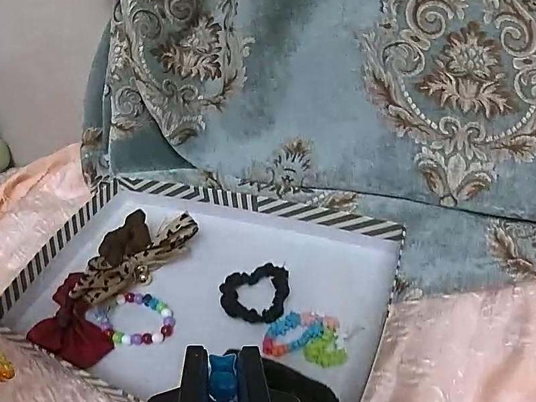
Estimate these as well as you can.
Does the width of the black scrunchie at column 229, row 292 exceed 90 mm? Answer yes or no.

No.

